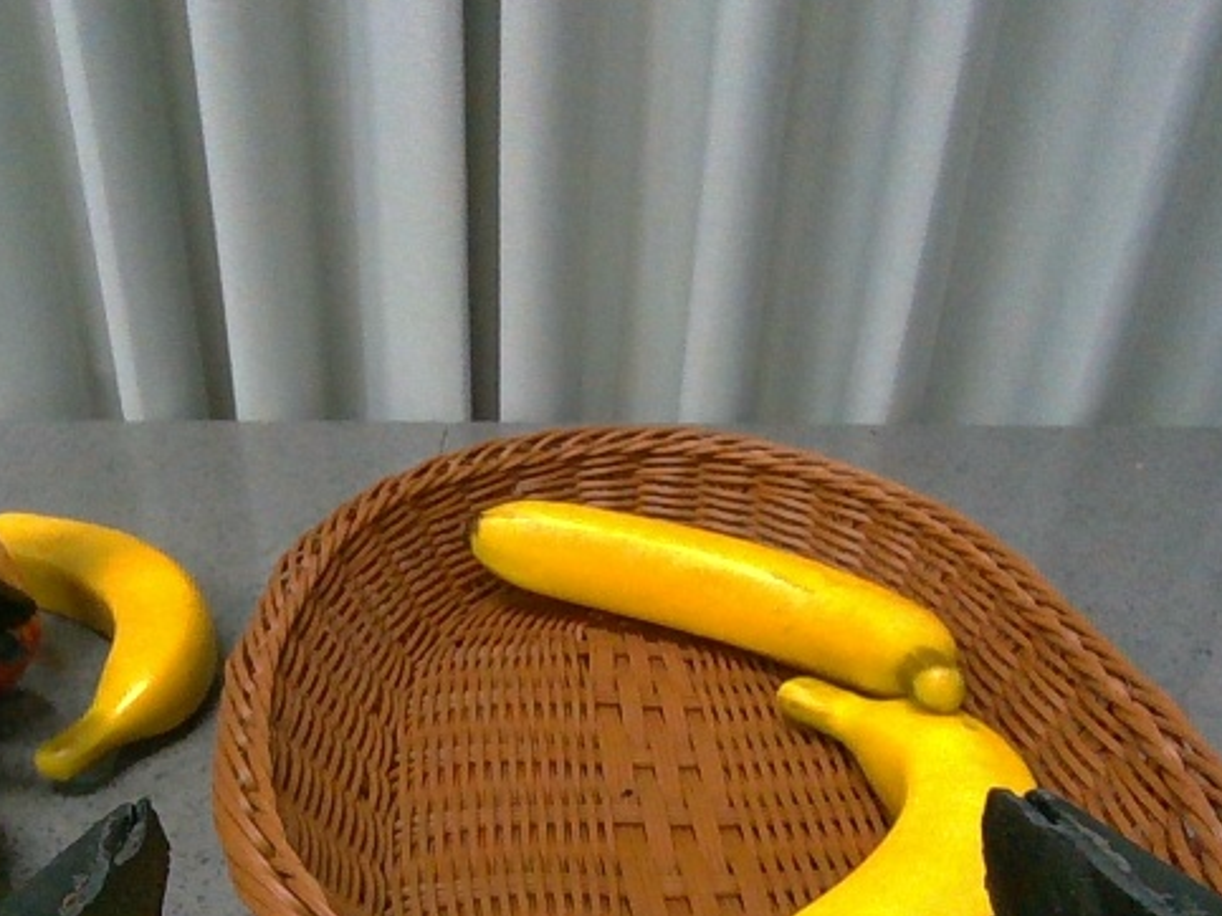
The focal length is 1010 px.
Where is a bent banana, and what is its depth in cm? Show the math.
Pixel: (777, 603)
Edges: (480, 516), (957, 661)
Size in the image = sqrt((957 - 480)^2 + (661 - 516)^2) = 499 px
Real size ≈ 17.8 cm
Distance = focal length * real size / size in the image = 1010 * 17.8 / 499 = 36.0 cm
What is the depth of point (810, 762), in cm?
33.4
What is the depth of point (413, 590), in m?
0.401
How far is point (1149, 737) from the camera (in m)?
0.262
